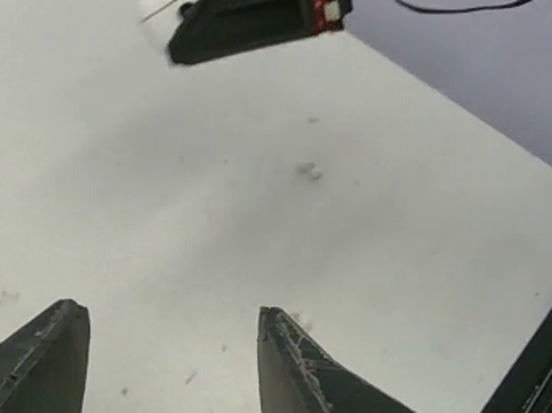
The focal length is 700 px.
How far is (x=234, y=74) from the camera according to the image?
82.6 centimetres

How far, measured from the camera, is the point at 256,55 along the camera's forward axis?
860 millimetres

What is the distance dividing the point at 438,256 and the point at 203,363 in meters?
0.283

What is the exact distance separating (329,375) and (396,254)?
24.31 inches

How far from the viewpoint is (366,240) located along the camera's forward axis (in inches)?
28.04

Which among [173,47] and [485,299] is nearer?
[173,47]

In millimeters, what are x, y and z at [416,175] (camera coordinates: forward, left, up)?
(795, -152, 33)

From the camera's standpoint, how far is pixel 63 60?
2.510 ft

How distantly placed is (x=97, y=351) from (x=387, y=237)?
0.320 meters

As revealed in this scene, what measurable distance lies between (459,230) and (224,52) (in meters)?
0.440

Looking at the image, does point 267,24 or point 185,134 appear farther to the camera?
point 185,134

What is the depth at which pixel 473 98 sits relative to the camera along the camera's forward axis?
0.937 metres

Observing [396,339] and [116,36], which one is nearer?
[396,339]

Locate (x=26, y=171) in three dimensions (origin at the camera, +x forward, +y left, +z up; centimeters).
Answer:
(65.0, 24.0, 3.5)

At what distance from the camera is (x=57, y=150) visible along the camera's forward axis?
677 millimetres

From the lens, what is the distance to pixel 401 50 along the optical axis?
3.166 feet

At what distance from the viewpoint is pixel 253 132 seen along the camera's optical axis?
2.523ft

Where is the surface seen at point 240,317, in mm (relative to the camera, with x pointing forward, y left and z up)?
(612, 32, -98)

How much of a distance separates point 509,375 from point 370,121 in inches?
12.93

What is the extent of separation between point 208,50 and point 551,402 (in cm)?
45.6

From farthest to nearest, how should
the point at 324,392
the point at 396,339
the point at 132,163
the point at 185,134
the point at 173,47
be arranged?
the point at 185,134 > the point at 132,163 > the point at 396,339 > the point at 173,47 > the point at 324,392

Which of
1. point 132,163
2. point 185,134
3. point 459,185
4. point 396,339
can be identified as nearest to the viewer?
point 396,339

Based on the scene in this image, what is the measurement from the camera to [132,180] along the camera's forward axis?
0.678 meters
